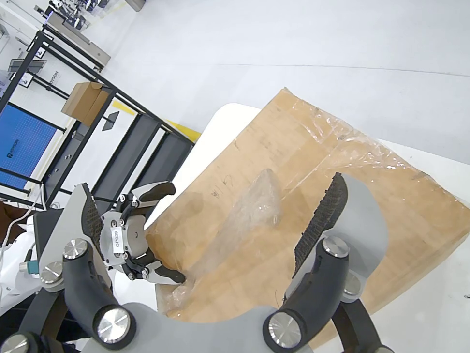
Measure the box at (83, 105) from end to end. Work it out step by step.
Real size ≈ 21.2 cm
Edges: (76, 119), (97, 83)
Apparent size = √((97 - 76)² + (119 - 83)²) = 42 px
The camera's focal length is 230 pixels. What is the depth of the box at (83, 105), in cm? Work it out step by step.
Depth = focal length × real size / apparent size = 230 × 21.2 / 42 = 116.1 cm
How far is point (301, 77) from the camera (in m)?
1.260
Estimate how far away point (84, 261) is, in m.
0.076
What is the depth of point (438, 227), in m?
0.157
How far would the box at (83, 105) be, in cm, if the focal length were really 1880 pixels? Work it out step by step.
Depth = focal length × real size / apparent size = 1880 × 21.2 / 42 = 949.0 cm
